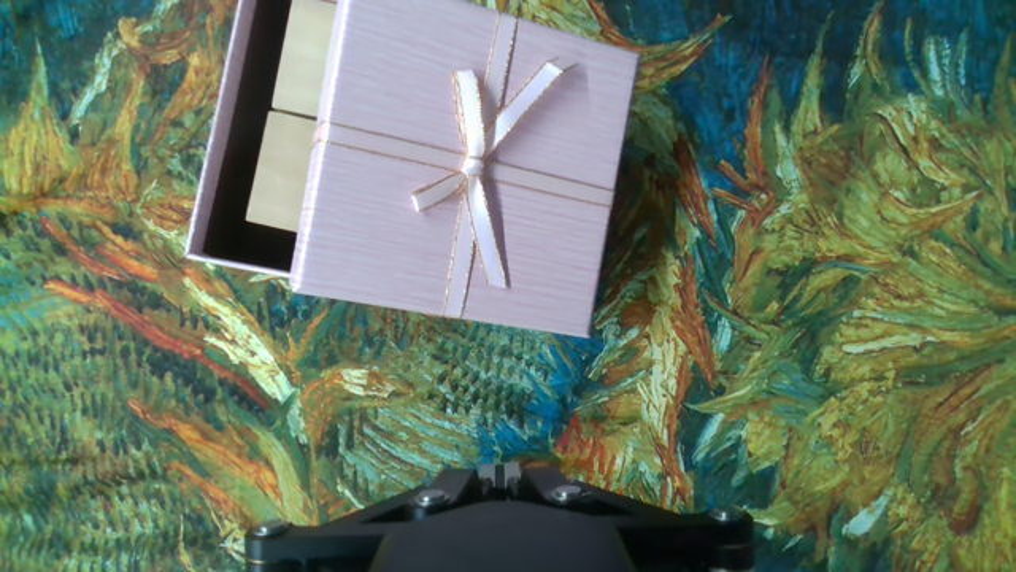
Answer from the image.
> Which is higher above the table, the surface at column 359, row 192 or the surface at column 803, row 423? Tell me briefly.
The surface at column 359, row 192 is higher.
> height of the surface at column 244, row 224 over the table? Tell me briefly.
It's 5.7 centimeters up.
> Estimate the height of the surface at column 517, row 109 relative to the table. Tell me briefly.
Its height is 7.8 centimeters.
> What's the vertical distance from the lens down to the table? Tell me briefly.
The camera is at 42.5 centimeters.
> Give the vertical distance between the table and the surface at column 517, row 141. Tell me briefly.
It's 7.2 centimeters up.
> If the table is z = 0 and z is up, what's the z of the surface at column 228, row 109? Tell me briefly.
Its height is 6.0 centimeters.
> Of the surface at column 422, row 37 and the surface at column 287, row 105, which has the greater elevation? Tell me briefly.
It's the surface at column 422, row 37.
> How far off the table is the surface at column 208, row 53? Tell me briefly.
It's 0.0 centimeters up.
